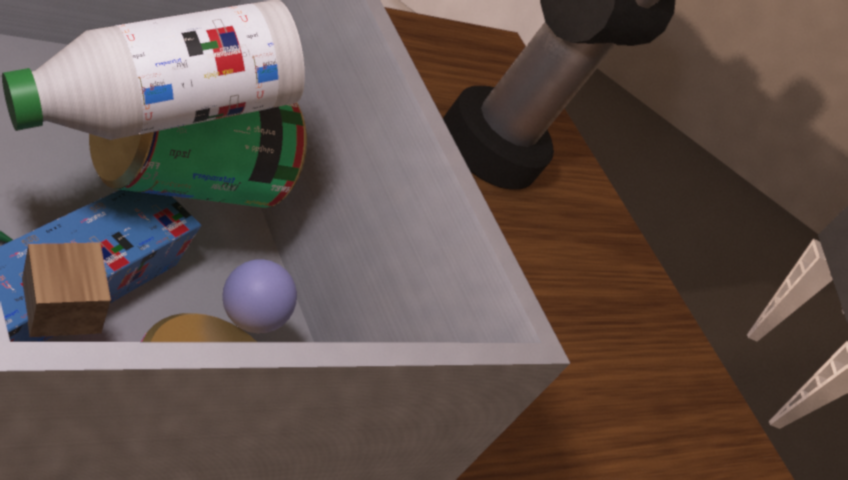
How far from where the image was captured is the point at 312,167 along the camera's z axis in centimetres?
81.4

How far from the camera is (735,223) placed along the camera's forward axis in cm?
309.9

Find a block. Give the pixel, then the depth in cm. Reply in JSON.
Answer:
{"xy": [65, 289], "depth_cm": 62.9}

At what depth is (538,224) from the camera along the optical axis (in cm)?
103.6

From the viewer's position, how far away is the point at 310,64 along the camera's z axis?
82.2 cm

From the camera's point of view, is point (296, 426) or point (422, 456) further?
point (422, 456)

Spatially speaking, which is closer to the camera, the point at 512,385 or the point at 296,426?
the point at 296,426

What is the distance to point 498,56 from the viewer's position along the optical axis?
1191 mm

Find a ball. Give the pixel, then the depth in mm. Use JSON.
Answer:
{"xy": [259, 296], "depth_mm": 709}

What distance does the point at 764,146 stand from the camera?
323.1cm

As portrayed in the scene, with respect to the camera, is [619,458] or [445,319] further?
[619,458]

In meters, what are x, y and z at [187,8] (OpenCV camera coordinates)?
(-0.165, -0.162, 0.883)

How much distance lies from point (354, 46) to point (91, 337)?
0.782 feet

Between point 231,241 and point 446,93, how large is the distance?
0.335 metres

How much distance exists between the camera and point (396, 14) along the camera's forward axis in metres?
1.142

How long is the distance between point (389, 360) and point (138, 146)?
21.5cm

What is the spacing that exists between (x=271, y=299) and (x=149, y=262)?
0.261 ft

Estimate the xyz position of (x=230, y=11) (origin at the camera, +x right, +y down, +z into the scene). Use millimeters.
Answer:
(-103, -121, 670)

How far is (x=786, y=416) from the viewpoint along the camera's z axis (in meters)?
0.857
